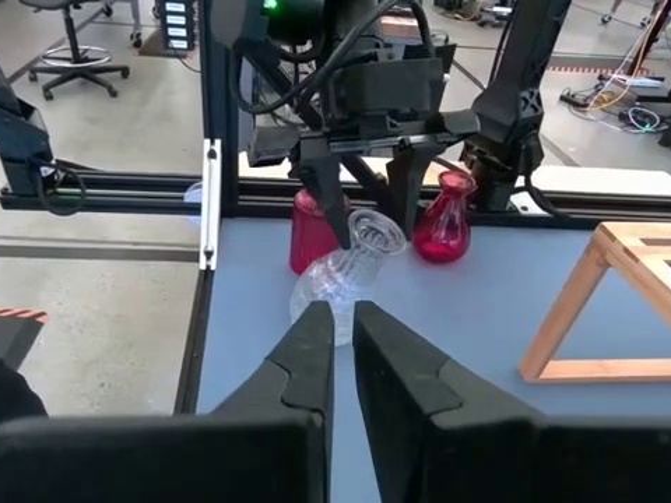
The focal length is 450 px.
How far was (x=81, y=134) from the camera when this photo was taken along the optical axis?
2.27m

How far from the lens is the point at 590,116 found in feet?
10.22

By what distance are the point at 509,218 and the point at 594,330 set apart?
0.624 feet

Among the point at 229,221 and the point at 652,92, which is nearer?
the point at 229,221

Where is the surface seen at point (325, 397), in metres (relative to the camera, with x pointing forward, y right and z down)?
(0.066, -0.002, 0.021)

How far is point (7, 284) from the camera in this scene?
1484mm

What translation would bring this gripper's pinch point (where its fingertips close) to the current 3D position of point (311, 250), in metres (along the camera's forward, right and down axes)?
(0.376, -0.027, -0.018)

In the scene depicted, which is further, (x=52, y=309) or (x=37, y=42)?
(x=37, y=42)

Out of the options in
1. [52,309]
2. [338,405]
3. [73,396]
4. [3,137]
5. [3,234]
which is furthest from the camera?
[3,234]

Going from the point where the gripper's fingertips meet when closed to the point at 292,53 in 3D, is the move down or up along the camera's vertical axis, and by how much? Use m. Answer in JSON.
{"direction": "up", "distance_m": 0.171}

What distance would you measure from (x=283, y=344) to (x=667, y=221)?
30.00 inches

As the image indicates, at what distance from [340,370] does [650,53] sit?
429.1cm

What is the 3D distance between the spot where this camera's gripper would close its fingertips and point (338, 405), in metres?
0.30

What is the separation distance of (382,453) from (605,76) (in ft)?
13.12

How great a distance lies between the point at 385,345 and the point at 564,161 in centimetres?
275.3

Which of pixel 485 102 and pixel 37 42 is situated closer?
pixel 485 102

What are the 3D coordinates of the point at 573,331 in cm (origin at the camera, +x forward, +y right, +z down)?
(49.7, 24.6, 8.4)

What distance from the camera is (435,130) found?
374 millimetres

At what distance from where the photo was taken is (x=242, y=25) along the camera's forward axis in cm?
30.4

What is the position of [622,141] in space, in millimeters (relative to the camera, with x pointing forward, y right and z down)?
(2842, 1691, -651)

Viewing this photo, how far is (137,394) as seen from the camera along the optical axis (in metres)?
1.24

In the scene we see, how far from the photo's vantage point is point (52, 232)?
1729mm

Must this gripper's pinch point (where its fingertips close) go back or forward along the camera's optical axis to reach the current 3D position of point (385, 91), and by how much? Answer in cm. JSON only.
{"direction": "forward", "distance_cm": 19.7}

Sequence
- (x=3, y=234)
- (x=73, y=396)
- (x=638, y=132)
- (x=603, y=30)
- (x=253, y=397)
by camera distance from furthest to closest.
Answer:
(x=603, y=30) → (x=638, y=132) → (x=3, y=234) → (x=73, y=396) → (x=253, y=397)

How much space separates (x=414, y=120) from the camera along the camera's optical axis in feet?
1.19

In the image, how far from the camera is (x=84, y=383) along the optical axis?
1.24m

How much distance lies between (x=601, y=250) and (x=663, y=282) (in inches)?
2.09
